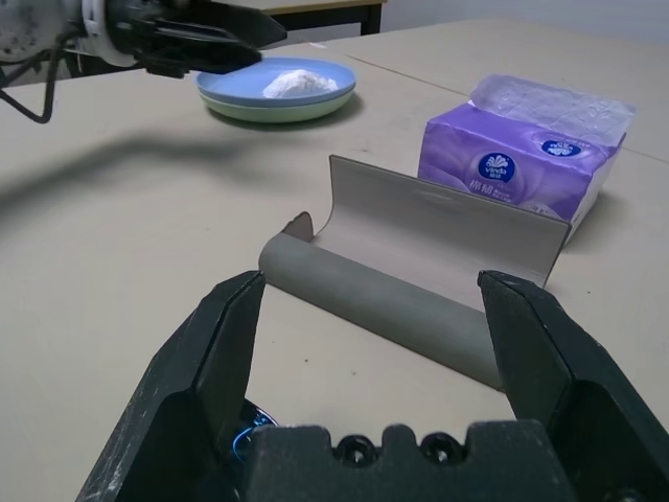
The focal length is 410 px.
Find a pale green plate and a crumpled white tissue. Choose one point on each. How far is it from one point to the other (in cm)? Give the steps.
Pale green plate: pixel (274, 113), depth ≈ 43.6 cm
Crumpled white tissue: pixel (293, 78), depth ≈ 44.3 cm
Gap in the image plane ≈ 4.4 cm
Depth gap = 44.3 - 43.6 = 0.7 cm
Distance = sqrt(gap in the image plane^2 + depth gap^2) = sqrt(4.4^2 + 0.7^2) = 4.5 cm
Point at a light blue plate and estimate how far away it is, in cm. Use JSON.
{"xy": [236, 84], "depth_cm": 54.0}
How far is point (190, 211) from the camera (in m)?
0.316
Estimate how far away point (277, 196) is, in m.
0.338
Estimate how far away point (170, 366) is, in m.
0.081
